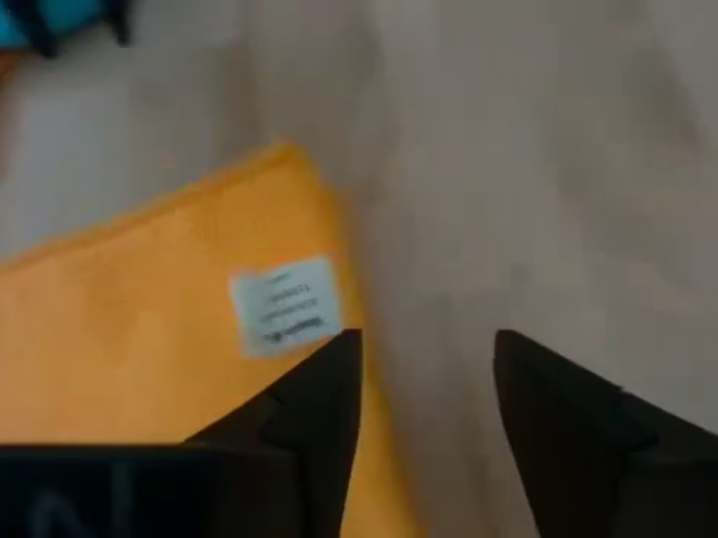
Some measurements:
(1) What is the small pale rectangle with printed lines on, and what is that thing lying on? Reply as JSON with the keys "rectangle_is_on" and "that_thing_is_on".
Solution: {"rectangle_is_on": "flat orange item", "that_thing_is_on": "greyish-beige surface"}
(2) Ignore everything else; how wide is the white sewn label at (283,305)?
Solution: 29 mm
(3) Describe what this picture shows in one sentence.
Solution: A blurry view past two dark gripper fingers shows a flat orange item with a small pale printed label near its corner, lying on a greyish-beige surface, with part of a blue object at the top left.
